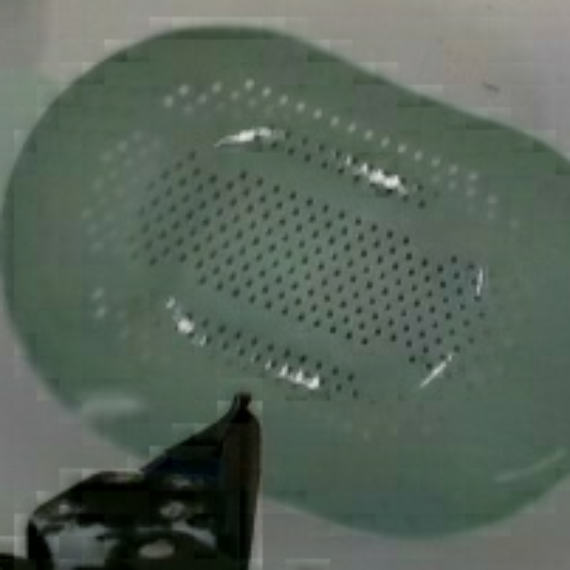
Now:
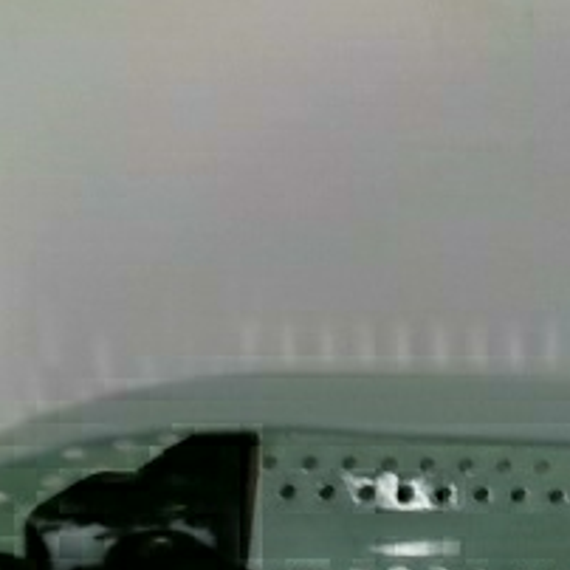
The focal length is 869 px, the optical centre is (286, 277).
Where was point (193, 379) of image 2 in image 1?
out of view
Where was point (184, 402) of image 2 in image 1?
out of view
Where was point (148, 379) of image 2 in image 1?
out of view
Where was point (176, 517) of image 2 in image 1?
on the gripper
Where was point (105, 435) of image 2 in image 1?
out of view
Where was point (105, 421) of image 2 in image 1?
out of view
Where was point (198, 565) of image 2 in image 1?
on the gripper
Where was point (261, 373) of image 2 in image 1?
out of view
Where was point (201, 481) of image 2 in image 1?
on the gripper
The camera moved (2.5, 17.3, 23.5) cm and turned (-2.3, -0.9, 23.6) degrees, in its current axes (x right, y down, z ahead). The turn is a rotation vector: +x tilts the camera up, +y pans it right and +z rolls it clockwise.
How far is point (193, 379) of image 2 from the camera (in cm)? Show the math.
Match in image 1: out of view, so can't triangulate
Depth ≈ 20.1 cm
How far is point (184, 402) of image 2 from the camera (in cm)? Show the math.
Match in image 1: out of view, so can't triangulate
Depth ≈ 20.1 cm
